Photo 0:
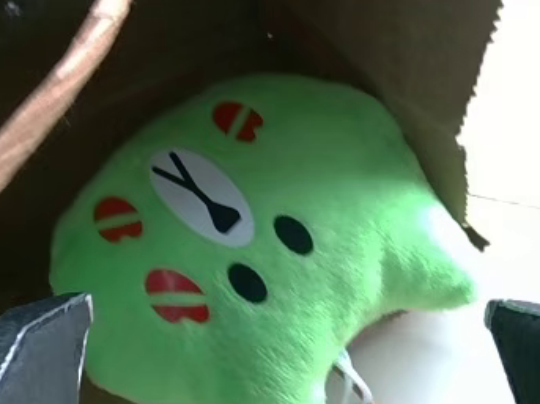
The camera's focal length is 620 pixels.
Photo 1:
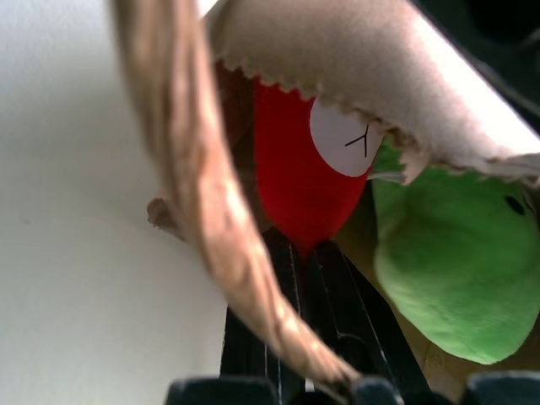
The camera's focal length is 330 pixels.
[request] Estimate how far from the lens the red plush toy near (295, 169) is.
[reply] The red plush toy near (295, 169) is at a depth of 0.081 metres.
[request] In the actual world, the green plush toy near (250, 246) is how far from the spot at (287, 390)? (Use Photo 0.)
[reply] The green plush toy near (250, 246) and the spot at (287, 390) sit about 0.034 metres from each other.
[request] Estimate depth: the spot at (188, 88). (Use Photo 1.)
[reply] The camera depth at the spot at (188, 88) is 0.052 metres.
